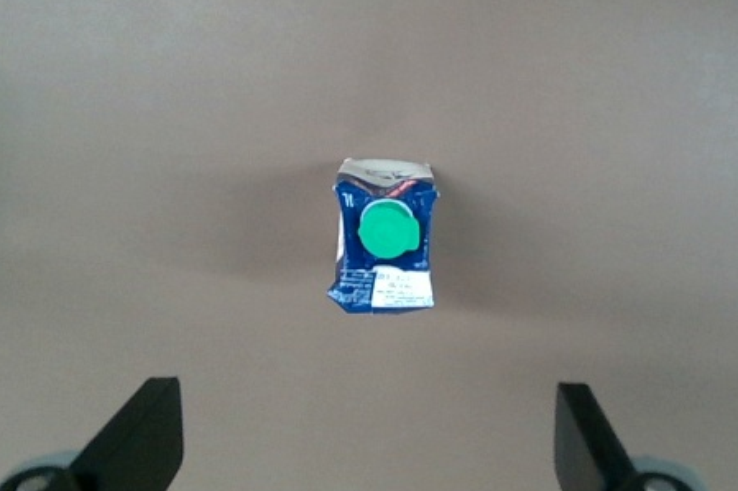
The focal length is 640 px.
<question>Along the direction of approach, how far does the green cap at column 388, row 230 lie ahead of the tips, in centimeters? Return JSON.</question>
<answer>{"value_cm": 19.8}</answer>
